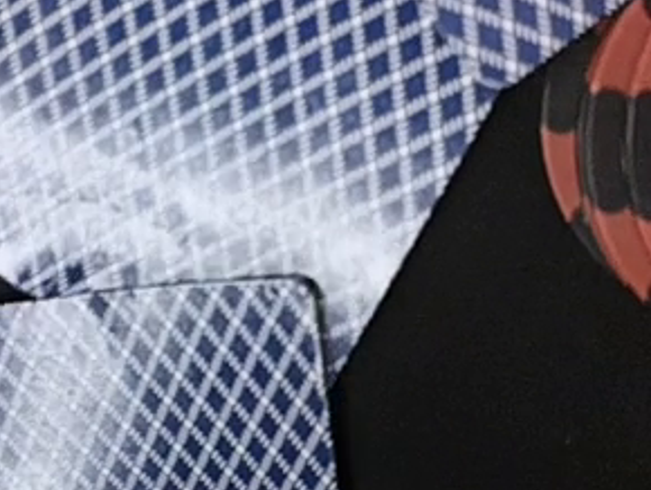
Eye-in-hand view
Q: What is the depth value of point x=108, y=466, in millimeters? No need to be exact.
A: 89mm
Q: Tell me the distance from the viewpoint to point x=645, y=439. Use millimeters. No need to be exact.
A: 78mm
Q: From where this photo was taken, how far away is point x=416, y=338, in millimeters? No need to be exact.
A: 81mm
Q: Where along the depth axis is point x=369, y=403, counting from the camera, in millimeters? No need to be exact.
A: 84mm
